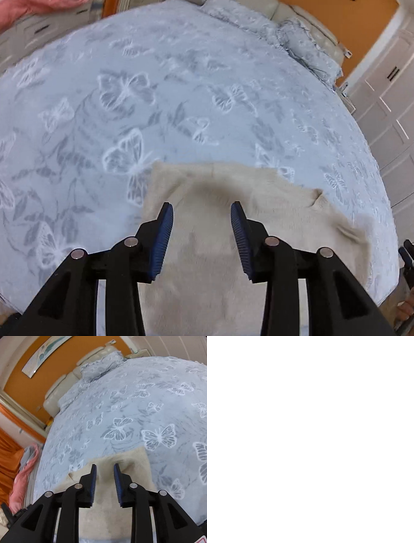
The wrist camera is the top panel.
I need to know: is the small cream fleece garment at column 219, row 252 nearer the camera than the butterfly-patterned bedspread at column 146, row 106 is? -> yes
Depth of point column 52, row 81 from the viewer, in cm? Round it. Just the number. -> 25
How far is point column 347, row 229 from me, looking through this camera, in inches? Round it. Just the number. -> 13
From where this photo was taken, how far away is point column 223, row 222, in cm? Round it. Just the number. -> 25
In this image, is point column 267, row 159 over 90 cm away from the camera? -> no
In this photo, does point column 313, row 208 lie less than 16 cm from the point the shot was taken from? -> no
